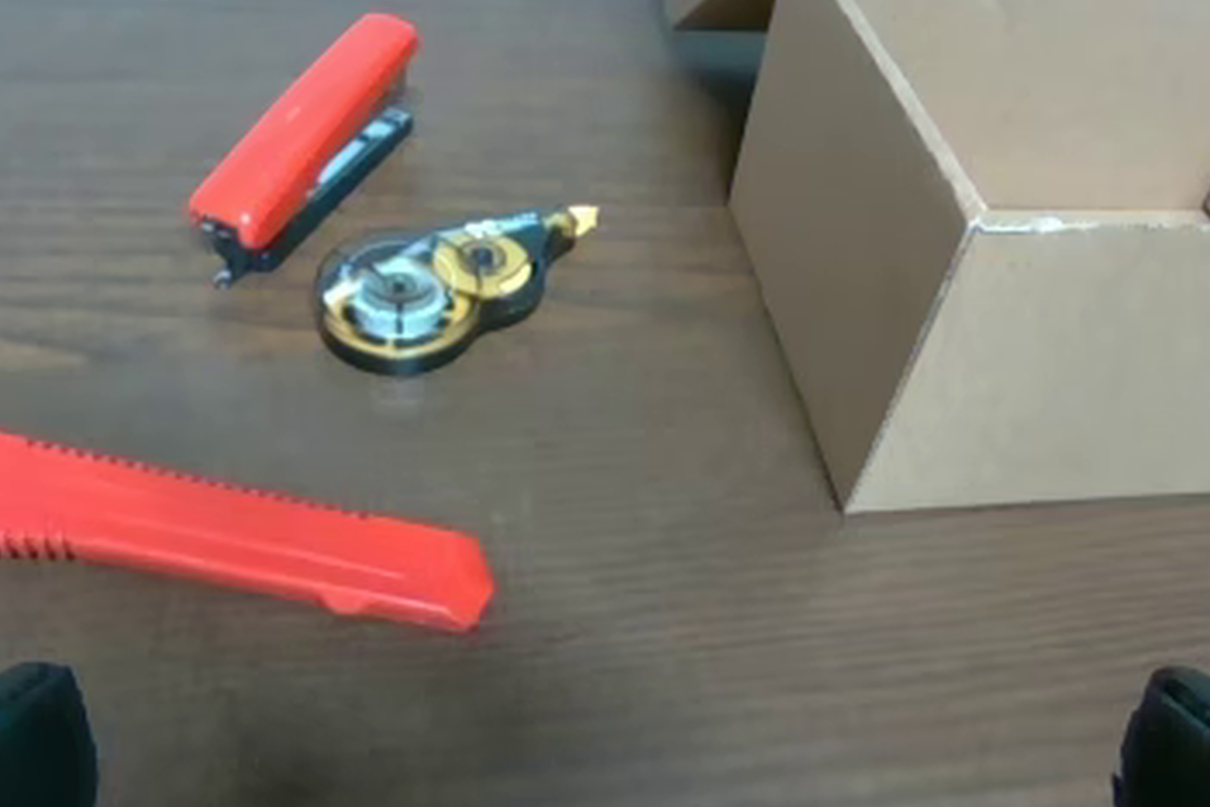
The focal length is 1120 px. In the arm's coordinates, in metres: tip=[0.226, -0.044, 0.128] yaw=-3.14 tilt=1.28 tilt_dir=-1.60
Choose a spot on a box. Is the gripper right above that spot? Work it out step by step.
Box: pixel (1191, 243)
Going straight down, the gripper lands: below the picture
Gap right in the picture ~ 0.132 m
Gap up in the picture ~ 0.142 m
Picture right, in the arm's axes = (cos(yaw), sin(yaw)) = (cos(-3.14), sin(-3.14)) = (-1.000, -0.002)
Picture up, in the arm's axes = (-sin(yaw), cos(yaw)) = (0.002, -1.000)
Move = gap right * picture right + gap up * picture up = 0.132 * (-1.000, -0.002) + 0.142 * (0.002, -1.000) = (-0.132, -0.142) m
Target = tip + move = (0.226, -0.044) + (-0.132, -0.142) = (0.094, -0.186) m
Distance to move = sqrt((-0.132)**2 + (-0.142)**2) = 0.194 m
Lined up (within 0.02 m)? 0.194 >= 0.02, so no
